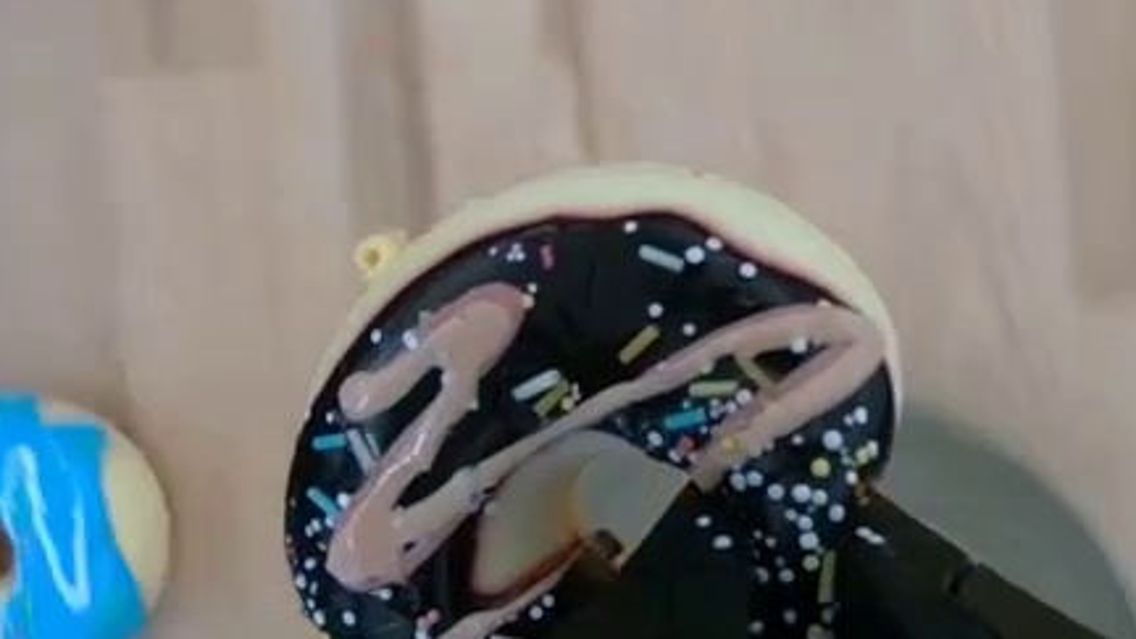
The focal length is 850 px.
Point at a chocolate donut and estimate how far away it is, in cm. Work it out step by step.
Position in the image: (621, 311)
Edges: (318, 389), (881, 467)
Size in the image = √((881 − 318)² + (467 − 389)²) = 568 px
Physical size ≈ 6.4 cm
Distance from the camera = focal length × physical size ÷ size in the image = 850 × 6.4 ÷ 568 = 9.6 cm
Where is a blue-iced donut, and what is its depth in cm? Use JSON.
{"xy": [3, 500], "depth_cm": 20.9}
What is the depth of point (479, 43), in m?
0.243
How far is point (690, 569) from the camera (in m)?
0.074
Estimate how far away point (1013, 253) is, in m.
0.249
